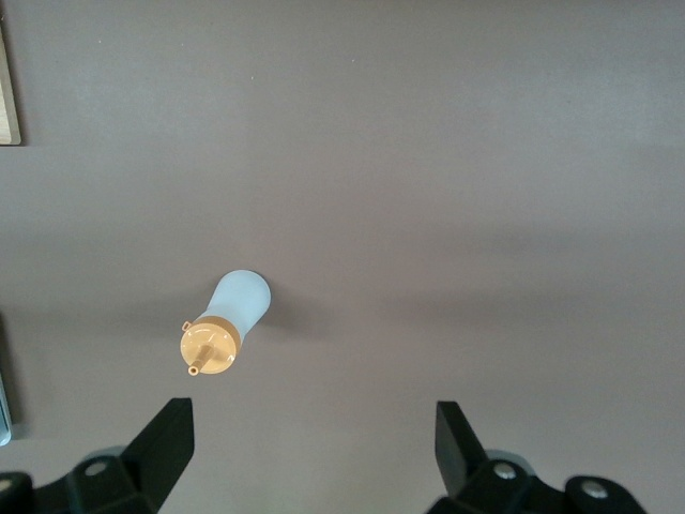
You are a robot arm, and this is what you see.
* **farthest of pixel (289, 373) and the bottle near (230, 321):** pixel (289, 373)
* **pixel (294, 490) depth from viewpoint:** 0.621 m
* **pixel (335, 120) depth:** 0.493 m
